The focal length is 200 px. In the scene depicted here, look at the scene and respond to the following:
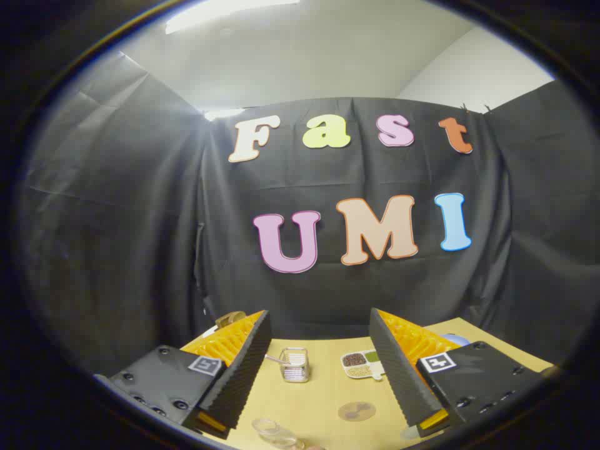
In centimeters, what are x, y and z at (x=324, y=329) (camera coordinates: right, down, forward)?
(8.8, 50.2, 75.1)

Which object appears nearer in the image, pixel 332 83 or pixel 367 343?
pixel 367 343

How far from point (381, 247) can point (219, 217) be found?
70.6cm

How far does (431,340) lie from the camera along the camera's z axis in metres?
0.07

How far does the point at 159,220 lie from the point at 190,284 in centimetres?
33.5

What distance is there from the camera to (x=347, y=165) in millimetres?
842

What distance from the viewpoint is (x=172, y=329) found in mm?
615

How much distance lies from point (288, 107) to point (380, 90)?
28.82 inches

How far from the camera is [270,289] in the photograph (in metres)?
0.81

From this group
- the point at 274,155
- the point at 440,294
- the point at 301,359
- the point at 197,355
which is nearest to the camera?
the point at 197,355

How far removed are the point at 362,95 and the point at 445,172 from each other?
799 millimetres

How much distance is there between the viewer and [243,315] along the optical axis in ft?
1.76

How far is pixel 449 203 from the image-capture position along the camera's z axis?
2.460 ft

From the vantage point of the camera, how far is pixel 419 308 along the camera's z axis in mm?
697

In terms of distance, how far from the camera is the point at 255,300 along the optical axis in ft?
2.65

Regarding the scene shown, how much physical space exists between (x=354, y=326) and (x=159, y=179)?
109.5 centimetres

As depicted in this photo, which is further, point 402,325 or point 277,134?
point 277,134

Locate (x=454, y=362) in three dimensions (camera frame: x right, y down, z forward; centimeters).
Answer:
(6.1, 6.5, 4.6)

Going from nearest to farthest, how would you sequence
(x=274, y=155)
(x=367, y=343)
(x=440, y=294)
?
1. (x=367, y=343)
2. (x=440, y=294)
3. (x=274, y=155)

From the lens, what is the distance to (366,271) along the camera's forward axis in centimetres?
76.1

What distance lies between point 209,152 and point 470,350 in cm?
114.3

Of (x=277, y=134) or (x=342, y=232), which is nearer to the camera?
(x=342, y=232)

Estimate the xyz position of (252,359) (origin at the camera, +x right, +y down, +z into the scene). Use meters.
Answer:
(-0.029, 0.083, 0.087)
